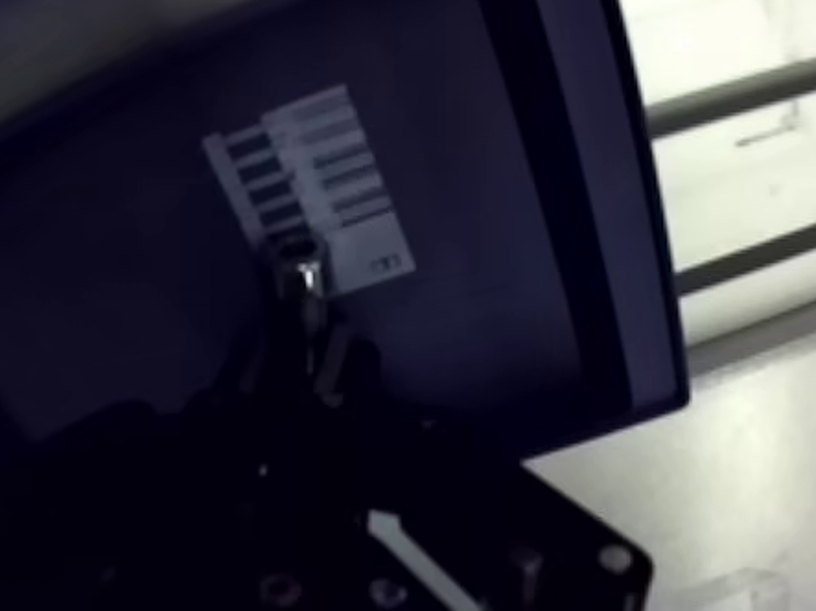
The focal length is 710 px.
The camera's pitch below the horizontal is 59°.
